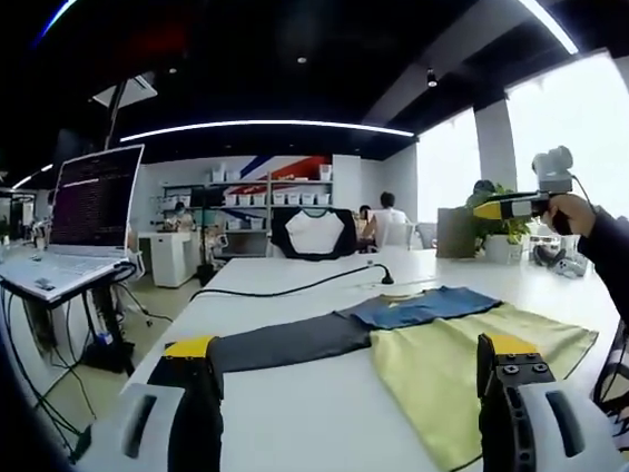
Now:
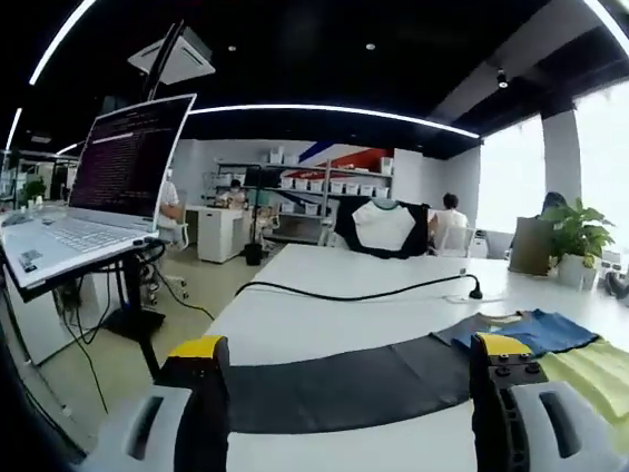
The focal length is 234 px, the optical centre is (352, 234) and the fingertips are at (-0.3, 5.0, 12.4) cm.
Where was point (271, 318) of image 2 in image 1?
[216, 313]
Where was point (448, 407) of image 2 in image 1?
[332, 356]
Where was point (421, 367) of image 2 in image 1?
[317, 333]
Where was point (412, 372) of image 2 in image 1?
[310, 337]
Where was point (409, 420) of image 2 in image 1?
[302, 364]
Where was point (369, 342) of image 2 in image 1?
[284, 320]
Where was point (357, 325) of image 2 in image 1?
[279, 311]
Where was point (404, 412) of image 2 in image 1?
[297, 360]
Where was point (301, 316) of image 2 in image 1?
[237, 311]
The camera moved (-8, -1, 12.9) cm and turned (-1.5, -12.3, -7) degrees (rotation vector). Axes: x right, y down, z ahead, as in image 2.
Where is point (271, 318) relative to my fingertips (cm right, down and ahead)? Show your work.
In image 1: (216, 313)
Lens distortion: too large to triangulate
Depth ≈ 33.5 cm
Right of the camera ≈ -12.8 cm
Down from the camera ≈ 13.3 cm
Offset = (right, down, depth) − fingertips = (-12.8, 13.3, 33.5) − (-0.3, 5.0, 12.4) = (-12.5, 8.3, 21.1) cm
Between the fingers? no
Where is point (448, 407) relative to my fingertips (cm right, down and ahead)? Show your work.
In image 1: (332, 356)
Lens distortion: too large to triangulate
Depth ≈ 17.2 cm
Right of the camera ≈ 9.6 cm
Down from the camera ≈ 17.4 cm
Offset = (right, down, depth) − fingertips = (9.6, 17.4, 17.2) − (-0.3, 5.0, 12.4) = (9.9, 12.4, 4.8) cm
Between the fingers? no
